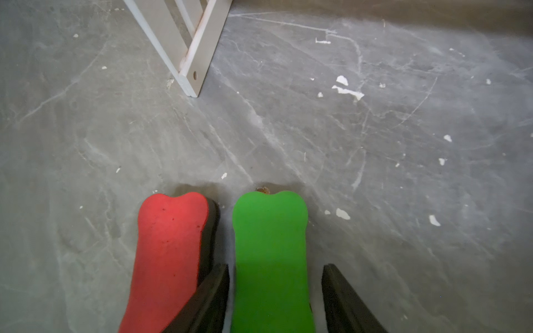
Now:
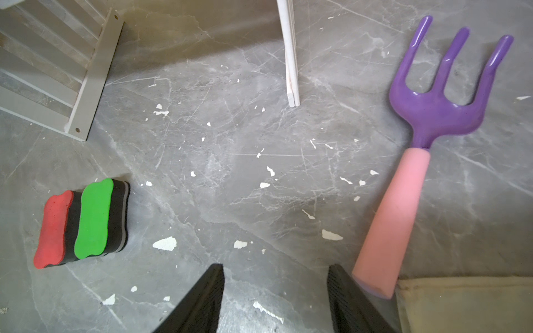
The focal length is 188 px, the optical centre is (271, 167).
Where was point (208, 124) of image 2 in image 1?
[447, 138]
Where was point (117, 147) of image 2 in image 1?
[265, 127]
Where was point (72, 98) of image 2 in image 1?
[196, 16]
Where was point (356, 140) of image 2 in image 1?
out of view
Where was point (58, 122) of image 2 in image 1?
[177, 53]
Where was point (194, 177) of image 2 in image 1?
[438, 228]
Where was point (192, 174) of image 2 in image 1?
[434, 221]
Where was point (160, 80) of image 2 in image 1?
[338, 39]
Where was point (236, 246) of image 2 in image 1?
out of view
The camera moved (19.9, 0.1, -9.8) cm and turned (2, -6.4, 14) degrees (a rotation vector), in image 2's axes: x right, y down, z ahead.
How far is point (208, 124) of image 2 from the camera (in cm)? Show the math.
Same point in image 1: (447, 138)
Lens distortion: small
Corrected for the turn = (447, 138) rotated by (-2, 6.4, -14) degrees = (475, 93)
Disparity in x = 475 − 208 = 267 px
Pixels from centre = 475 − 271 = 204 px
Depth = (focal length × move right − pixels from centre × move ahead) ÷ disparity = (188 × 19.9 − 204 × (-9.8)) ÷ 267 = (3741.2 − (-1999.2)) ÷ 267 = 5740.4 ÷ 267 = 21.5 cm
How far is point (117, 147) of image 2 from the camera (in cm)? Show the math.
Same point in image 1: (265, 127)
Lens distortion: small
Corrected for the turn = (265, 127) rotated by (-2, 6.4, -14) degrees = (277, 134)
Disparity in x = 277 − 117 = 160 px
Pixels from centre = 277 − 271 = 6 px
Depth = (focal length × move right − pixels from centre × move ahead) ÷ disparity = (188 × 19.9 − 6 × (-9.8)) ÷ 160 = (3741.2 − (-58.8)) ÷ 160 = 3800 ÷ 160 = 23.8 cm
